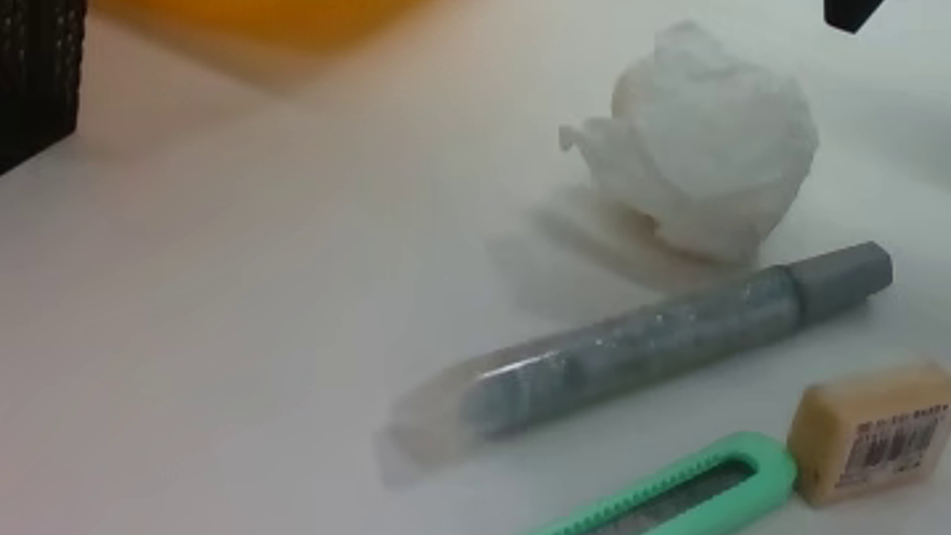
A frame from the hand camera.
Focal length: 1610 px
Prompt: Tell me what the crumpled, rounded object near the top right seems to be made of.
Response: It seems to be made of thin paper or tissue.

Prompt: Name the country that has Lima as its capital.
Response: Lima is the capital of Peru.

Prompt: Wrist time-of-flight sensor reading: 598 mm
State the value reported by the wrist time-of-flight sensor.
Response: 598 mm

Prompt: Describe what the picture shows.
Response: A white surface holds a crumpled white ball, a clear tube of grey glitter glue with a grey cap, a green cutter and a tan block with a barcode label, with a blurry orange-yellow object and dark parts at the top edges.

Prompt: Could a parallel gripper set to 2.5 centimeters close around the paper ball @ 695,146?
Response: No

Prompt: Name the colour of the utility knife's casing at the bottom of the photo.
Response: The casing is mint green.

